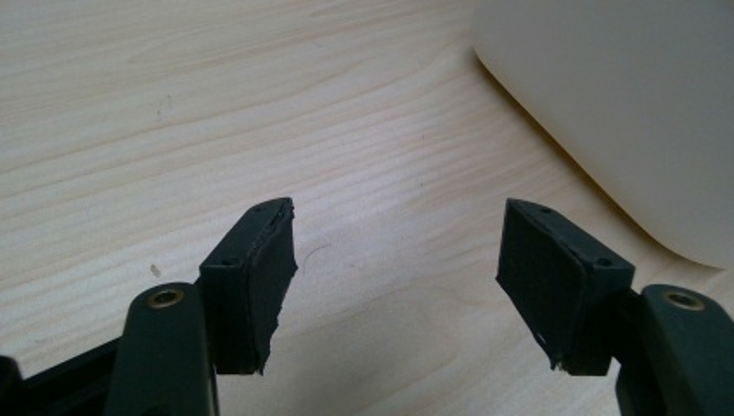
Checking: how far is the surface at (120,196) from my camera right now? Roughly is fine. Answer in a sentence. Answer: The depth is 15 centimetres.
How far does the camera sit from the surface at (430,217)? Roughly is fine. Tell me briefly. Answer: Approximately 15 centimetres.
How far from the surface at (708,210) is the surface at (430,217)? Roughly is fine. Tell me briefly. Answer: About 9 centimetres.
